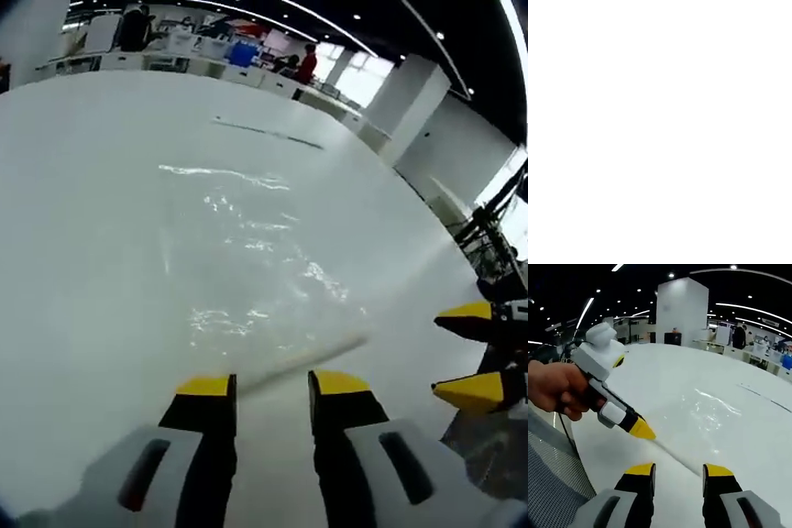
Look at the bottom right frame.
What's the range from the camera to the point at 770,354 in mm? ~1355 millimetres.
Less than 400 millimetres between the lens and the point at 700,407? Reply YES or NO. YES.
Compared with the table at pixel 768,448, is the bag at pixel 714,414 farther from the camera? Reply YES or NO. YES.
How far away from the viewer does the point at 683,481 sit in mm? ~147 millimetres.
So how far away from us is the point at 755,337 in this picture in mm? ~3212 millimetres.
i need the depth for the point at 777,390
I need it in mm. ~404 millimetres.
